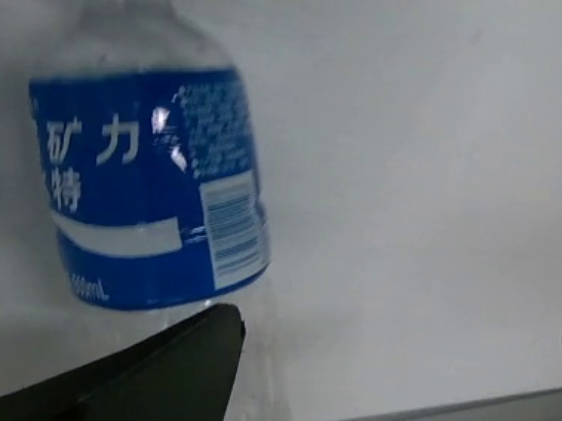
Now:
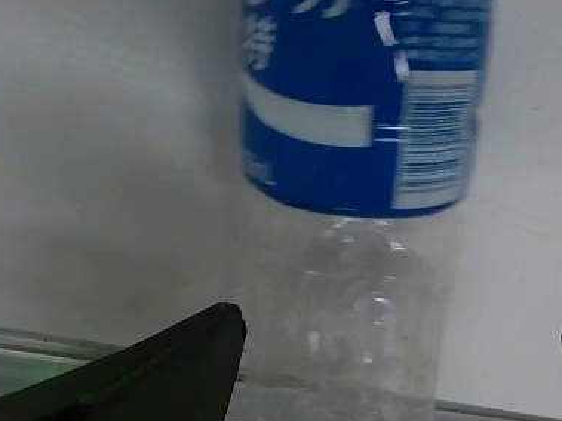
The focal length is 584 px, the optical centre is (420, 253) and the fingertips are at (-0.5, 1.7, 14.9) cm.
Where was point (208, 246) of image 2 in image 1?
[60, 367]
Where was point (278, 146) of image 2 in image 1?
[103, 266]
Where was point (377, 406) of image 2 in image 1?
out of view
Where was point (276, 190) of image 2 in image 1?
[110, 301]
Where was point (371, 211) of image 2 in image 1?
[198, 294]
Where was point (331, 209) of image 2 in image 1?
[162, 304]
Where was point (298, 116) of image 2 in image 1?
[116, 238]
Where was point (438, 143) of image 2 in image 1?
[237, 230]
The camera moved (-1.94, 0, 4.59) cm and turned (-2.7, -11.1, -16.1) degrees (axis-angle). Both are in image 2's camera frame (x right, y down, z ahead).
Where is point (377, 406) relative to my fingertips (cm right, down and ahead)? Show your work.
Match in image 1: out of view, so can't triangulate
Estimated depth ≈ 25.2 cm
Right of the camera = (x - centre x) * depth / focal length = (377 - 420) * 25.2 / 584 = -1.9 cm
Down from the camera = (y - centre y) * depth / focal length = (406 - 253) * 25.2 / 584 = 6.6 cm
Offset = (right, down, depth) - fingertips = (-1.9, 6.6, 25.2) - (-0.5, 1.7, 14.9) = (-1.4, 4.9, 10.3) cm
Would the fingertips close on that exact spot? no
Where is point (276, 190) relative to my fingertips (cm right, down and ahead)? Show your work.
Match in image 1: (110, 301)
Lens distortion: too large to triangulate
Estimated depth ≈ 14.1 cm
Right of the camera = (x - centre x) * depth / focal length = (276 - 420) * 14.1 / 584 = -3.5 cm
Down from the camera = (y - centre y) * depth / focal length = (190 - 253) * 14.1 / 584 = -1.5 cm
Offset = (right, down, depth) - fingertips = (-3.5, -1.5, 14.1) - (-0.5, 1.7, 14.9) = (-3.0, -3.2, -0.8) cm
Would the fingertips close on that exact spot? no
